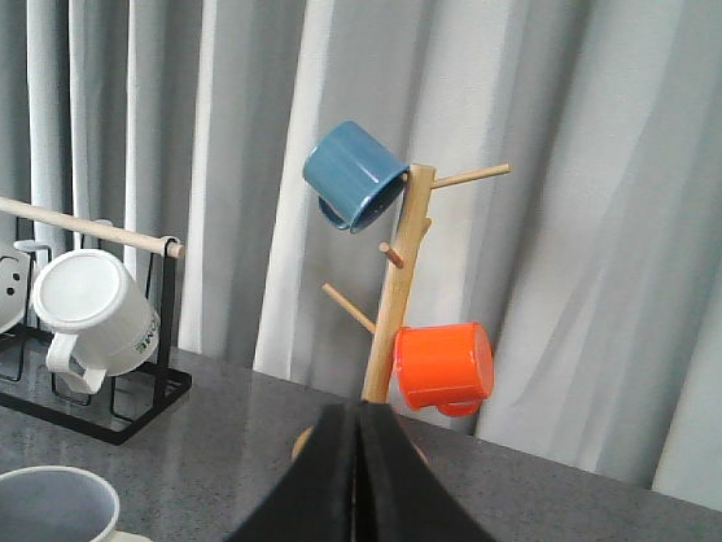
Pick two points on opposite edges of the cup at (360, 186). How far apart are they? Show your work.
Real span ≈ 8.1 cm
Edge pixels: (314, 149), (387, 208)
Apparent span = √((387 - 314)² + (208 - 149)²) = 94 px
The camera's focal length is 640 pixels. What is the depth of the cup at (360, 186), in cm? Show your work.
Distance from the camera = focal length × real span / apparent span = 640 × 8.1 / 94 = 55.1 cm
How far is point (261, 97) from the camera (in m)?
0.700
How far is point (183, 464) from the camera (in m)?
0.571
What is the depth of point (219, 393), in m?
0.699
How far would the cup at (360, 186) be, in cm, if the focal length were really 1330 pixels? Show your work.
Distance from the camera = focal length × real span / apparent span = 1330 × 8.1 / 94 = 114.6 cm
